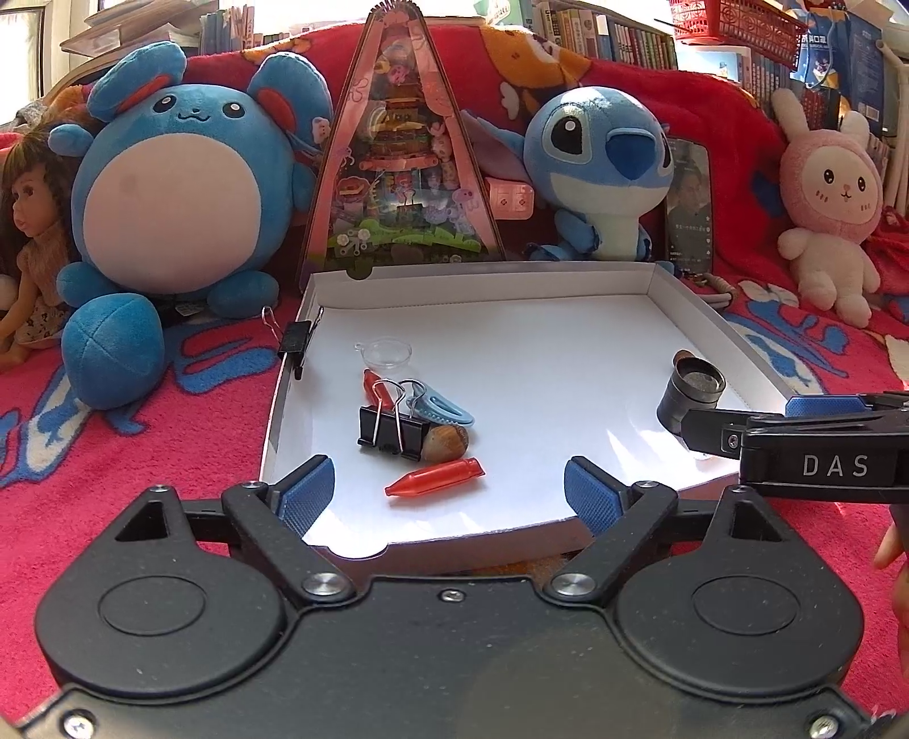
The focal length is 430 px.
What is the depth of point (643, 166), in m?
0.298
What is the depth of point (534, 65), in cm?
34.1
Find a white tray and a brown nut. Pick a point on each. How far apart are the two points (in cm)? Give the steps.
White tray: pixel (511, 318), depth: about 31.7 cm
Brown nut: pixel (446, 444), depth: about 19.3 cm
Offset in the image plane: about 8.4 cm
Depth offset = 31.7 - 19.3 = 12.4 cm
Distance = sqrt(offset in the image plane^2 + depth offset^2) = sqrt(8.4^2 + 12.4^2) = 15.0 cm
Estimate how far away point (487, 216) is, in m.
0.320
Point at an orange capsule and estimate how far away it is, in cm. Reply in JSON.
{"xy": [434, 476], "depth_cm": 18.3}
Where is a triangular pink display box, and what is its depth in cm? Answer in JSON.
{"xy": [400, 153], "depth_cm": 30.4}
